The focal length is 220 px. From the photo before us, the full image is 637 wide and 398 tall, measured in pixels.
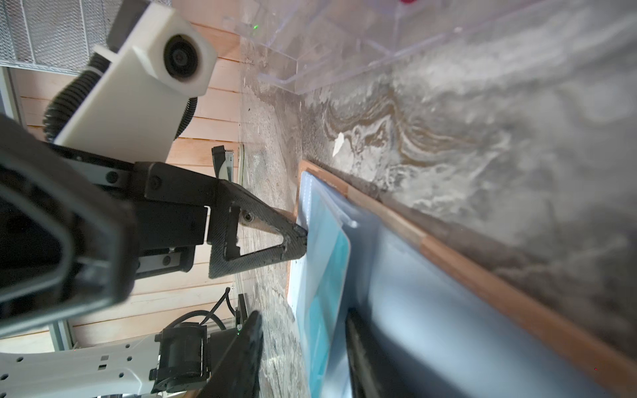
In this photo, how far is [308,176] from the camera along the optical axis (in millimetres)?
132

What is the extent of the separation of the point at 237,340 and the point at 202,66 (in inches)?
5.19

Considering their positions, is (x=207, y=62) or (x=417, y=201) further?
(x=207, y=62)

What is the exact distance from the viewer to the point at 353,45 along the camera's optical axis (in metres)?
0.098

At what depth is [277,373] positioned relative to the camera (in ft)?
0.750

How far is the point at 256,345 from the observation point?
74mm

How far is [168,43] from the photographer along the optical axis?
4.41 inches

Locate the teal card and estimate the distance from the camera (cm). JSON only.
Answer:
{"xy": [327, 275], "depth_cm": 10.0}

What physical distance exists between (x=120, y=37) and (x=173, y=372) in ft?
1.281

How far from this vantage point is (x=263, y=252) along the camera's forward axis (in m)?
0.141

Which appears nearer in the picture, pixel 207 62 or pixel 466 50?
pixel 466 50

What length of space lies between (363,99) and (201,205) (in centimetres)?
11.9

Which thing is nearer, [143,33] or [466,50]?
[466,50]

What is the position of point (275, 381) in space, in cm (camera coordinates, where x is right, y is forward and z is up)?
(-3.0, 23.6, -18.5)

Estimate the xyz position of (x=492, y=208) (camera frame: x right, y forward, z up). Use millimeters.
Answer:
(43, 51, -3)

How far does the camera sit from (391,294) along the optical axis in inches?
2.77

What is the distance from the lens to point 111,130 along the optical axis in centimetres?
11.6

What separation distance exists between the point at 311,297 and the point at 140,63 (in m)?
0.143
